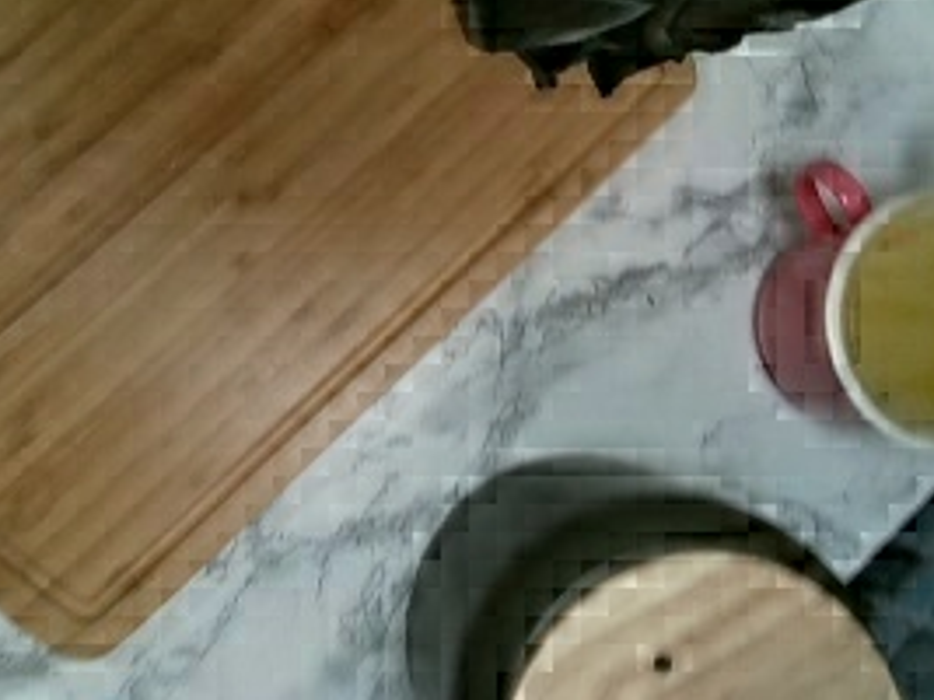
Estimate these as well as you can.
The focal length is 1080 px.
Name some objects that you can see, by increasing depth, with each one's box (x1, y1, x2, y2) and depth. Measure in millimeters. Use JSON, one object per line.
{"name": "round wooden lid", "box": [514, 553, 899, 700], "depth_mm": 363}
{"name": "black pot", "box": [406, 458, 854, 700], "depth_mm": 405}
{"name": "red mug", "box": [752, 161, 871, 416], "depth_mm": 496}

